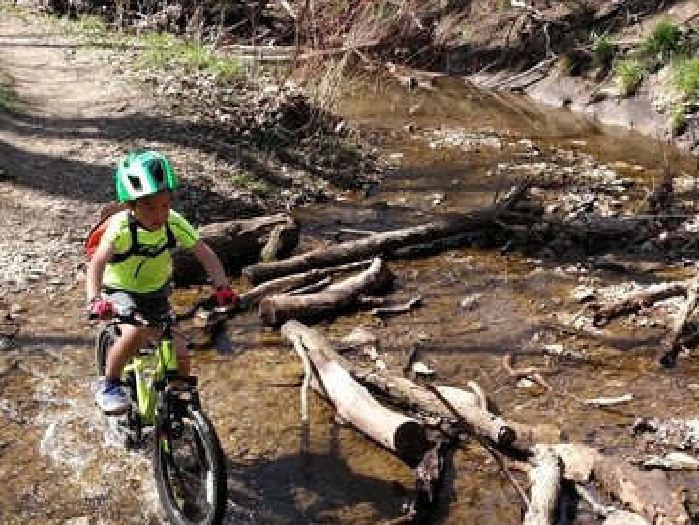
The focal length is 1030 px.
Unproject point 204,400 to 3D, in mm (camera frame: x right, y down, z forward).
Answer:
(-1134, 1088, 8139)

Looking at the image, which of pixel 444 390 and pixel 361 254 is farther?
pixel 361 254

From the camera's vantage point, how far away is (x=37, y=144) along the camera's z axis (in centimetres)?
1354

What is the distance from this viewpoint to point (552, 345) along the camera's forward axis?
890 cm

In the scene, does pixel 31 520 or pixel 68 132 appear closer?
pixel 31 520

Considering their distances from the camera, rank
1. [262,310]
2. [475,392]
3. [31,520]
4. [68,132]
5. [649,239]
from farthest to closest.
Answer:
[68,132], [649,239], [262,310], [475,392], [31,520]

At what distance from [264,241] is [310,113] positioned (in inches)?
158

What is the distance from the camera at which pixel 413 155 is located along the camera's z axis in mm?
15074

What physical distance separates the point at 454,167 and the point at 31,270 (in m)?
6.19

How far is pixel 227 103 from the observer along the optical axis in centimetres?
1449

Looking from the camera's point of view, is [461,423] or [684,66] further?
[684,66]

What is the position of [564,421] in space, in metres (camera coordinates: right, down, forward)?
(1.63, 1.20, 7.64)

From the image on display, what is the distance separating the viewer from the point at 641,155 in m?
14.7

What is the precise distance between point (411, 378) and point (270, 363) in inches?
50.6

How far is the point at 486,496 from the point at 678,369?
259 centimetres

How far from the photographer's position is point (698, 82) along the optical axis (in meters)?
15.2

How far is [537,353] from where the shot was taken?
8.78 metres

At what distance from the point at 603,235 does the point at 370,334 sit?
3.46m

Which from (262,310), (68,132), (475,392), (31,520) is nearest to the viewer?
(31,520)

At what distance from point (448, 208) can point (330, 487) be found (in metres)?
6.35

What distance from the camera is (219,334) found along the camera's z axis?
9.40m

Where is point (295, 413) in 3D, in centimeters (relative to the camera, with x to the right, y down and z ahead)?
(-41, 116, 789)

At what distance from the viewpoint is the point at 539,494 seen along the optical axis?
6.36 meters
